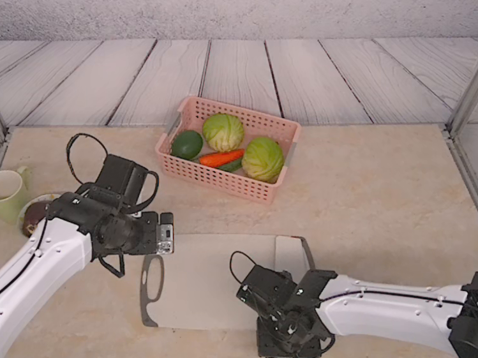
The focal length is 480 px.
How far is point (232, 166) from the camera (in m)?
1.127
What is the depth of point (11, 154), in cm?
120.3
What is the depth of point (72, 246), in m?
0.548
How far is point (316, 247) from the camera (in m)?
1.015
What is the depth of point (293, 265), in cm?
97.8
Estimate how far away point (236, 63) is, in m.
1.125
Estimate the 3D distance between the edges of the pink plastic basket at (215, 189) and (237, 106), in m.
0.230
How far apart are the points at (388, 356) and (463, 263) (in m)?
0.275
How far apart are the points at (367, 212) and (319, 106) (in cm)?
30.4
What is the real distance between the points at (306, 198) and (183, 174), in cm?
28.4
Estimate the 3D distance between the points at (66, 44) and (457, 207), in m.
0.949
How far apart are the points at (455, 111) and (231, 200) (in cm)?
63.5
